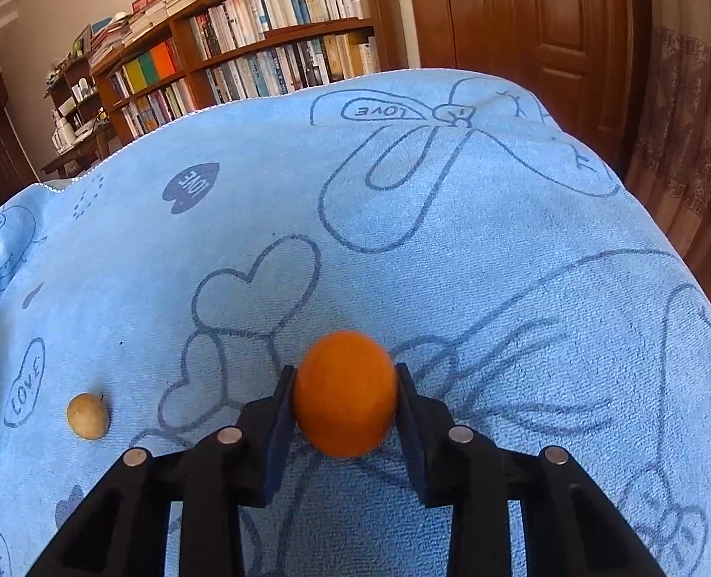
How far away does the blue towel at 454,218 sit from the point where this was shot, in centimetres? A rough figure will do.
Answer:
Estimated at 17 cm.
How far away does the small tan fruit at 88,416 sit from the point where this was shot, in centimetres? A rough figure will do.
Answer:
Estimated at 11 cm.
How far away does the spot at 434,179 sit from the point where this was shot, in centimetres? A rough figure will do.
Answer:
Estimated at 19 cm.
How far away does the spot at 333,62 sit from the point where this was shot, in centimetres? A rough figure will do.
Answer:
Estimated at 87 cm.
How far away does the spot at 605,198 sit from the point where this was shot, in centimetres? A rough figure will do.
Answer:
Estimated at 18 cm.
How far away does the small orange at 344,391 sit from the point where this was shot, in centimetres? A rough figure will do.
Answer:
Estimated at 9 cm.
